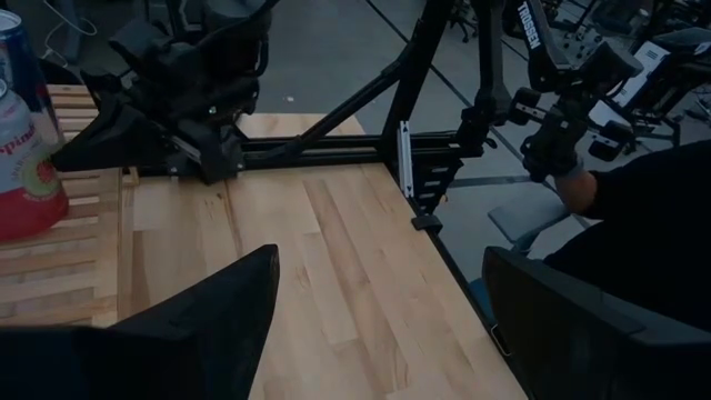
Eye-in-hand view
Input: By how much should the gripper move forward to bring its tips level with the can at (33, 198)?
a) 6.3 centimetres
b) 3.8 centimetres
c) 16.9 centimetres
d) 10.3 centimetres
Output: c
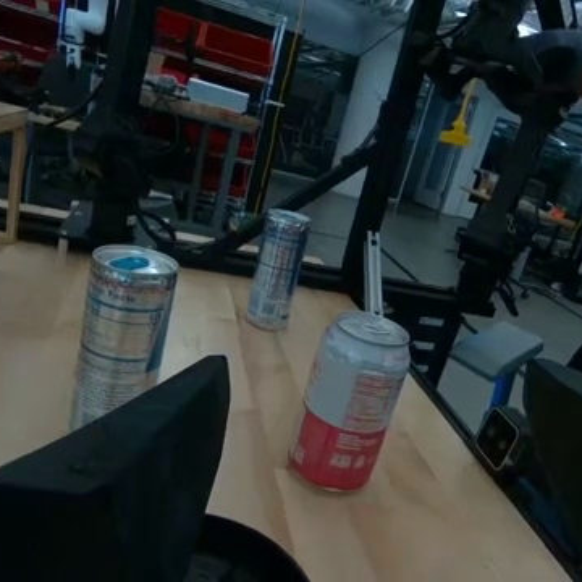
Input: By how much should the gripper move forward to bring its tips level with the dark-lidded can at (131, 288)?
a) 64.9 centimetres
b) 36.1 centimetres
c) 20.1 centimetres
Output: c
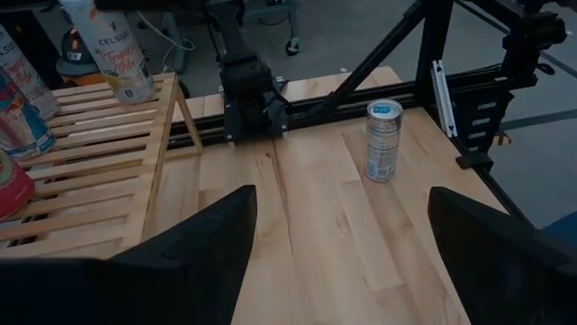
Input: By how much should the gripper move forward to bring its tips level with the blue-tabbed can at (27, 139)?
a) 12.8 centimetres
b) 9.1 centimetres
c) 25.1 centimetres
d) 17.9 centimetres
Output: c
